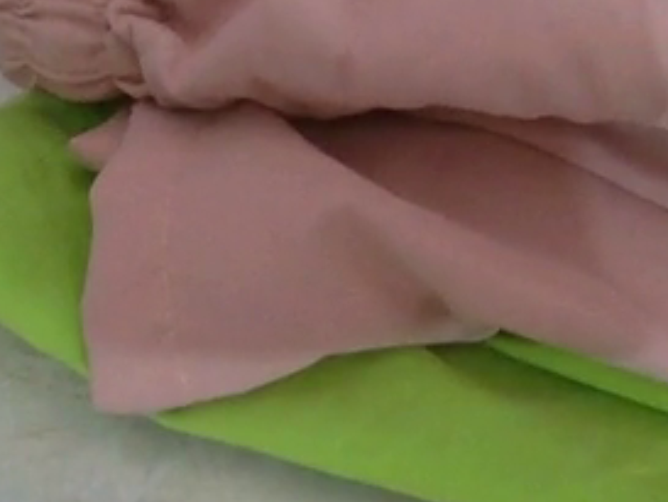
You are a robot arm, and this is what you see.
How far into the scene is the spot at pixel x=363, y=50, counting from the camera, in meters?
I'd estimate 0.156 meters.
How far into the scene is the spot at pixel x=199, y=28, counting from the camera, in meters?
I'd estimate 0.176 meters.
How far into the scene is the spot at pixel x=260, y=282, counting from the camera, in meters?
I'd estimate 0.160 meters.
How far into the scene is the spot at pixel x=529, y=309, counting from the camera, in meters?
I'd estimate 0.149 meters.
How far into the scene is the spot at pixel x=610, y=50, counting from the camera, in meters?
I'd estimate 0.140 meters.
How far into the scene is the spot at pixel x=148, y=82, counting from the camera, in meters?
I'd estimate 0.181 meters.
